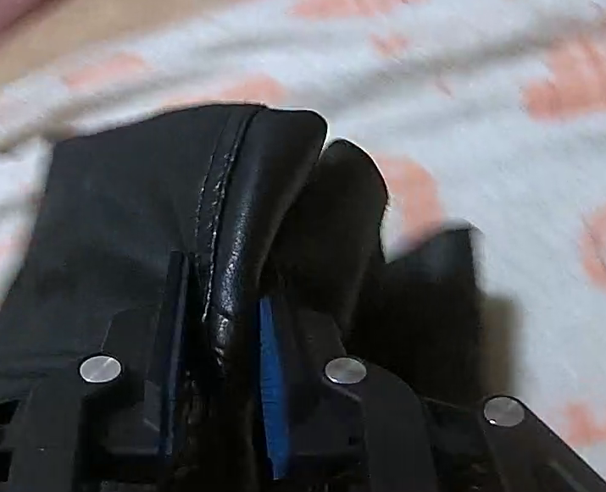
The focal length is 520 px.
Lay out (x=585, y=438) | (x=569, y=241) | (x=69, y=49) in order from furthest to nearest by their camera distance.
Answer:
1. (x=69, y=49)
2. (x=569, y=241)
3. (x=585, y=438)

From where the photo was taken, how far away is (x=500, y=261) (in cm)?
24.4

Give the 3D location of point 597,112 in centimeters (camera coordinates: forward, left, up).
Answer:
(26.8, -17.9, 6.9)

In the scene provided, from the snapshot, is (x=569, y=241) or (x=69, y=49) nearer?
(x=569, y=241)

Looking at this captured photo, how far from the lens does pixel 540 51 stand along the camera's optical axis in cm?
31.1

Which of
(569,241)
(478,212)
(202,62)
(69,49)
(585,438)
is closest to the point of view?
(585,438)

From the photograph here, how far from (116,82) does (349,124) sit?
0.859ft

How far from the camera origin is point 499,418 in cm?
7.5

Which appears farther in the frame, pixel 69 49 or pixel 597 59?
pixel 69 49

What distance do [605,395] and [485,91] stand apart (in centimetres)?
20.5

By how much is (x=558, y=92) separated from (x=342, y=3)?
0.772ft

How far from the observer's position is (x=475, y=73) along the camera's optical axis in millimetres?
321

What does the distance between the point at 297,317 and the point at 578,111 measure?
0.26 meters

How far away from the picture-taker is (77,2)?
2.547ft

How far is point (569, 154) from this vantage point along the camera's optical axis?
26.0 centimetres

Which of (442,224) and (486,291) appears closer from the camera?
(486,291)

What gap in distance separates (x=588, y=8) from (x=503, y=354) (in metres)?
0.26

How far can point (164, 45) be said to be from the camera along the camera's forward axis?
1.612 feet

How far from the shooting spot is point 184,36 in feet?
1.60

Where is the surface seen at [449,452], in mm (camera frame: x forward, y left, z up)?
(73, -23, -32)

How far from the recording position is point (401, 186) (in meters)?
0.29

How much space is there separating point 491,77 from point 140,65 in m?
0.34

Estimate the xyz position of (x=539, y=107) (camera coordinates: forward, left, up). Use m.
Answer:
(0.287, -0.147, 0.076)
